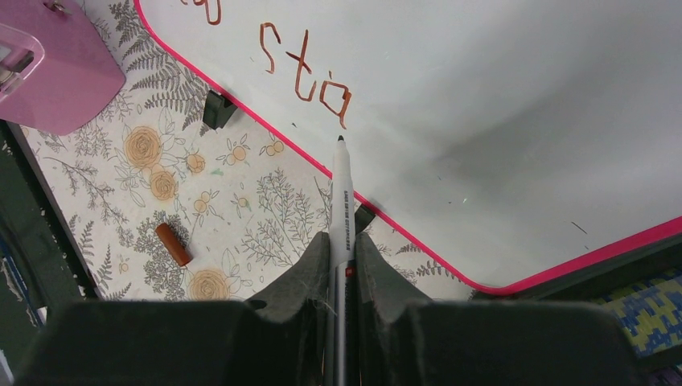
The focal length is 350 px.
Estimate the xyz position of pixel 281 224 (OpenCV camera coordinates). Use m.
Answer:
(-0.054, 0.024, 0.300)

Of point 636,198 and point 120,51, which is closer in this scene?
point 636,198

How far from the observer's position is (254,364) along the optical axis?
4.2 cm

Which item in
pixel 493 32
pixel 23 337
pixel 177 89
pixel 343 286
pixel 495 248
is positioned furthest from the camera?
pixel 23 337

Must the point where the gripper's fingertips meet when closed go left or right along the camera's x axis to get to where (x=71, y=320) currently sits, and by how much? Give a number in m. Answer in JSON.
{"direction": "left", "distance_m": 0.025}

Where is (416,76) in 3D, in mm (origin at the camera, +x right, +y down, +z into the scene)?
(34, -58, 166)

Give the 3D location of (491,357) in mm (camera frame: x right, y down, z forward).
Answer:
(13, 14, 31)

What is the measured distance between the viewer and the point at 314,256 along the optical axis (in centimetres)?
11.2

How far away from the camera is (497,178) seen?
0.178m

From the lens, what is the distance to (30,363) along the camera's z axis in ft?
0.101

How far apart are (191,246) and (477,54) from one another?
281 mm

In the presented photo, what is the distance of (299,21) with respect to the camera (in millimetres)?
186

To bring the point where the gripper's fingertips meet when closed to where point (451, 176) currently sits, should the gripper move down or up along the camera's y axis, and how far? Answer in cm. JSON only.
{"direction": "up", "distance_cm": 3.0}

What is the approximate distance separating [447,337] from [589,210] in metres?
0.164

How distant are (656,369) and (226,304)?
273mm

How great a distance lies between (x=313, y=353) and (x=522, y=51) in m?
0.130

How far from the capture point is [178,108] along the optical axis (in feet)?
1.032

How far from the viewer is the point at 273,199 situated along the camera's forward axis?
0.984 feet

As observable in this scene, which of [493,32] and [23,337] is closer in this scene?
[493,32]

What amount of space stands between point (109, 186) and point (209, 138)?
0.379ft

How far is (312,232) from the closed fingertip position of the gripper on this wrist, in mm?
148

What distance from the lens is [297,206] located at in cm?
29.6

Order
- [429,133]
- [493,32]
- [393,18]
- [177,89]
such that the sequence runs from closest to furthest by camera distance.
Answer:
[493,32], [393,18], [429,133], [177,89]

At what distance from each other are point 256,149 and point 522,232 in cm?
21.5

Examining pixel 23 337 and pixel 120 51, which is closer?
pixel 120 51

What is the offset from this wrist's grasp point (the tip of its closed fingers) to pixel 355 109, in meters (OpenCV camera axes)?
(0.007, -0.070, 0.055)

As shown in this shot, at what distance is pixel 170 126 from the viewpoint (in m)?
0.317
